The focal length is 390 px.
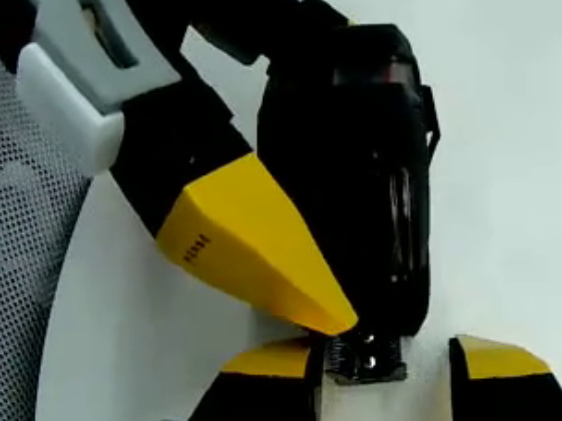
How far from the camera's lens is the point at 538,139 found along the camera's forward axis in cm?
16.1

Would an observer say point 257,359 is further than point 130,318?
No

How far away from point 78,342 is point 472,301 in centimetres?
17.6

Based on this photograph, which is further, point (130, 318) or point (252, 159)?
point (130, 318)

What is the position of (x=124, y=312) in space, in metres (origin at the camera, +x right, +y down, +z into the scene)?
(-0.074, 0.048, 0.169)

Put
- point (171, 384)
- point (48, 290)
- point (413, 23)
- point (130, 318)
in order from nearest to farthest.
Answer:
point (171, 384), point (130, 318), point (48, 290), point (413, 23)

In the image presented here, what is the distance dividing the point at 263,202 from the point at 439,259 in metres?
0.093

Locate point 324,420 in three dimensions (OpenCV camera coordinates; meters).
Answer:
(0.011, 0.074, 0.123)

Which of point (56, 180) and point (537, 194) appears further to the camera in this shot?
point (56, 180)

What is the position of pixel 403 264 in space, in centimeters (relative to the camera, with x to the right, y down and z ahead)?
(3.1, 1.5, 9.8)

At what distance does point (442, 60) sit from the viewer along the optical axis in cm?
21.1

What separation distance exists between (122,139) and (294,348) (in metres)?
0.069

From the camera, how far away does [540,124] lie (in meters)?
0.165

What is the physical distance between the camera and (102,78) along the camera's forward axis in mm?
72

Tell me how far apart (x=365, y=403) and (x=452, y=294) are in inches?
2.05

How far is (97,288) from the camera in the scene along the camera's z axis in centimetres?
18.1

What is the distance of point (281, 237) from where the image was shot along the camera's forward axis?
0.267 feet

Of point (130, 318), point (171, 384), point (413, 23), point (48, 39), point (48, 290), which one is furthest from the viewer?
point (413, 23)

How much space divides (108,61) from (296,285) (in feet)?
0.204

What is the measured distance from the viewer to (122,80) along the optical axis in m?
0.075

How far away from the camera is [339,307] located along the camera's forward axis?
0.286ft

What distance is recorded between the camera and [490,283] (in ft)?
0.434
